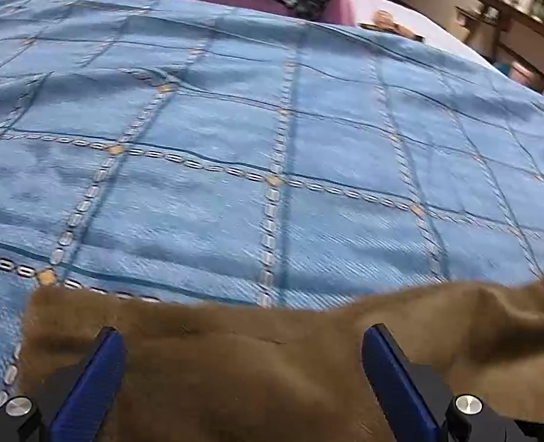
Please report the distance between the lens and the surface at (502, 312).
Answer:
0.189 m
Checking: how far is the surface at (459, 48) from my camera right now?
Answer:
1.674 m
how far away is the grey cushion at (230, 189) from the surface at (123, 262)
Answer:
Can't see any grey cushion
Is the blue bedspread at (218, 147) located more distant from the camera compared to the surface at (113, 355)? Reply YES or NO.
Answer:
YES
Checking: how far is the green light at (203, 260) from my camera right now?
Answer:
Not found
